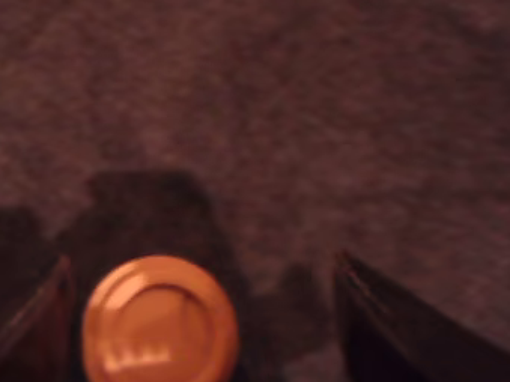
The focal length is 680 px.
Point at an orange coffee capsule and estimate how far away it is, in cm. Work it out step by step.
Location: (161, 342)
Opposite edges: (83, 339), (238, 339)
Apparent size = 238 - 83 = 155 px
Physical size ≈ 3.0 cm
Depth = focal length × physical size / apparent size = 680 × 3.0 / 155 = 13.2 cm
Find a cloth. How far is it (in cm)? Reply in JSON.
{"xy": [101, 11], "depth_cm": 19.6}
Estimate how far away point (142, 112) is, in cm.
18.4
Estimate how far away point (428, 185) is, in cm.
19.0
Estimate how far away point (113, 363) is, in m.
0.129
